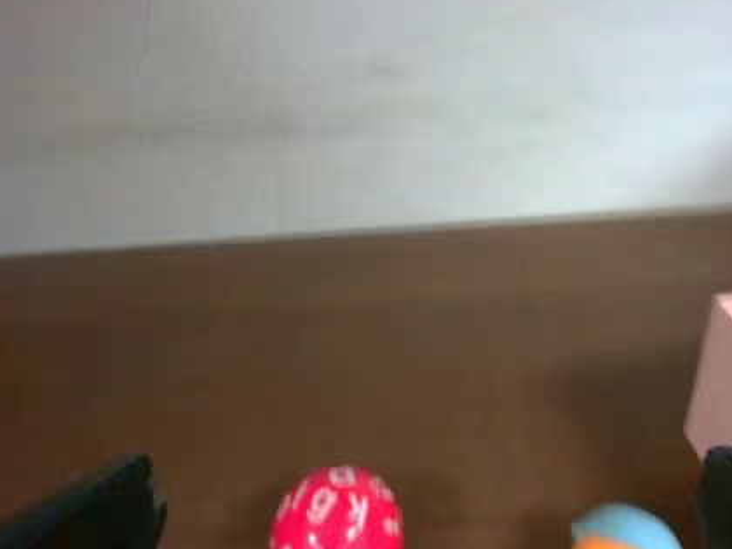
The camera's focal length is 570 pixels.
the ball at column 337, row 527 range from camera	10 inches.
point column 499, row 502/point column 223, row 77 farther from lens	Point column 223, row 77.
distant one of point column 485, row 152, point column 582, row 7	Point column 485, row 152.
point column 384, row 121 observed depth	23 inches.
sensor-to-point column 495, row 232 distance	24 inches.
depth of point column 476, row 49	21 inches.
